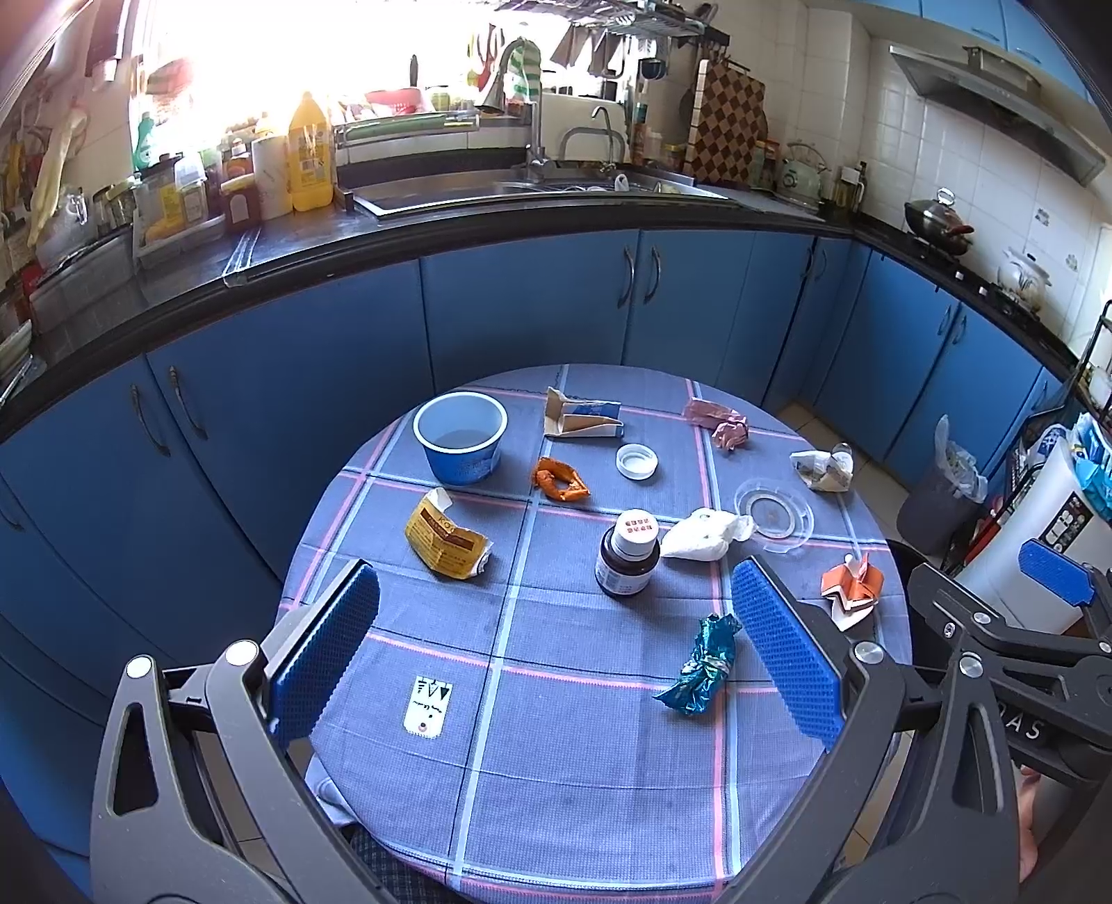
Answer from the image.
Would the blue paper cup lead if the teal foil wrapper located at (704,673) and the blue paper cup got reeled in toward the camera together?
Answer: No.
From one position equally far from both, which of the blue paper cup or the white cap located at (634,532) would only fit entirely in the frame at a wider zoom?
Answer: The blue paper cup.
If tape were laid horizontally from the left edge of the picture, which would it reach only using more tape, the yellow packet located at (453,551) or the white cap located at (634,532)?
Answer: The white cap.
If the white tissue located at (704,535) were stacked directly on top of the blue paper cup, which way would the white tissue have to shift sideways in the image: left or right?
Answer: Left.
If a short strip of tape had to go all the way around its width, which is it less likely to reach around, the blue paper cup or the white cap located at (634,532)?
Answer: The blue paper cup.
